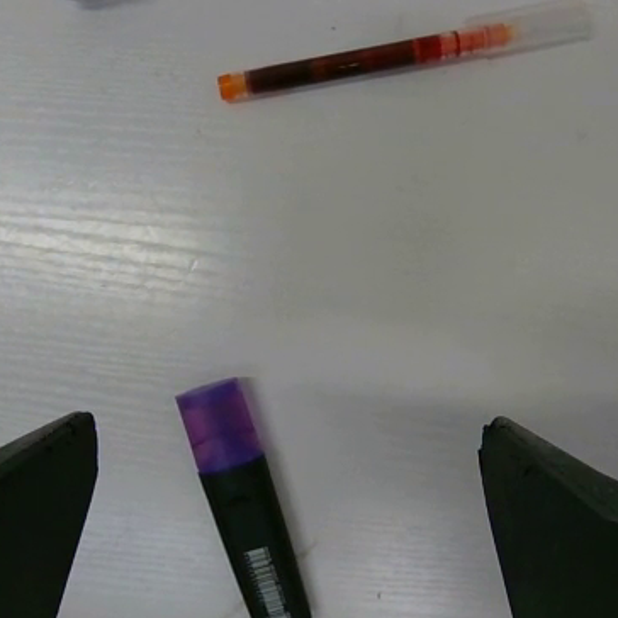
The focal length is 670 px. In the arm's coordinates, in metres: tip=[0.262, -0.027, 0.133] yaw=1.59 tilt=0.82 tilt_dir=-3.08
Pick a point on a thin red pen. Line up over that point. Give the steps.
Thin red pen: at (365, 58)
Going straight down, the gripper lands at: (313, 378)
Error right in the image: about 0.020 m
Error up in the image: about 0.122 m
Image right, in the arm's axes = (cos(yaw), sin(yaw)) = (cos(1.59), sin(1.59)) = (-0.019, 1.000)
Image up, in the arm's axes = (-sin(yaw), cos(yaw)) = (-1.000, -0.019)
Move = error right * image right + error up * image up = 0.020 * (-0.019, 1.000) + 0.122 * (-1.000, -0.019) = (-0.122, 0.018) m
Target = tip + move = (0.262, -0.027) + (-0.122, 0.018) = (0.140, -0.009) m
Length of the move = sqrt((-0.122)^2 + 0.018^2) = 0.123 m
Lined up already (within 0.02 m)? 0.123 >= 0.02, so no
